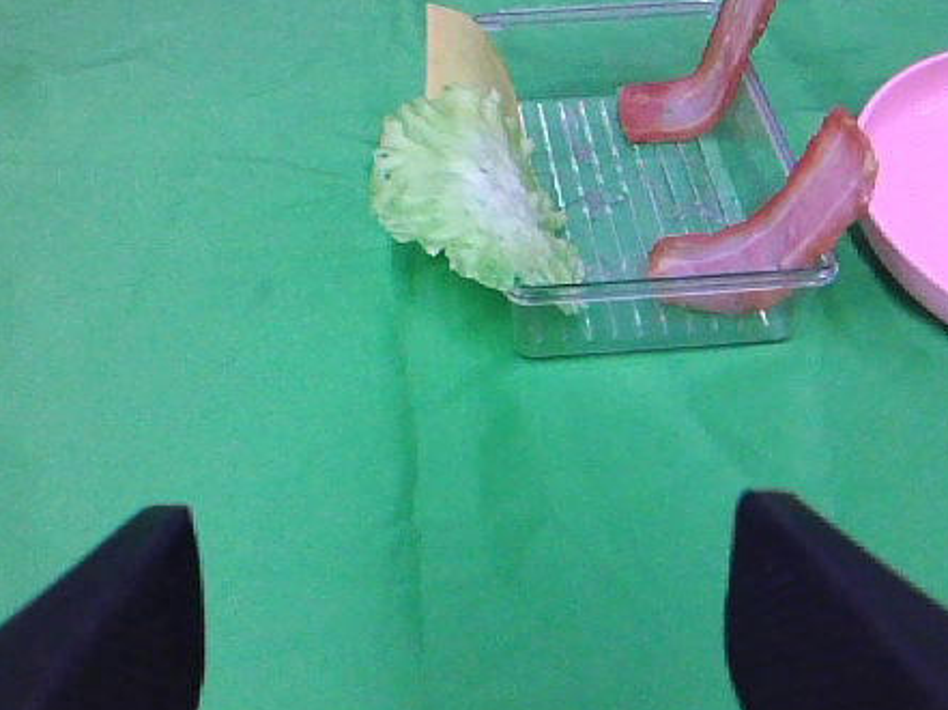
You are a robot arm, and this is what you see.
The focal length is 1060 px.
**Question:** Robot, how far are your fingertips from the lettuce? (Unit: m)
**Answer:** My estimate: 0.324 m.

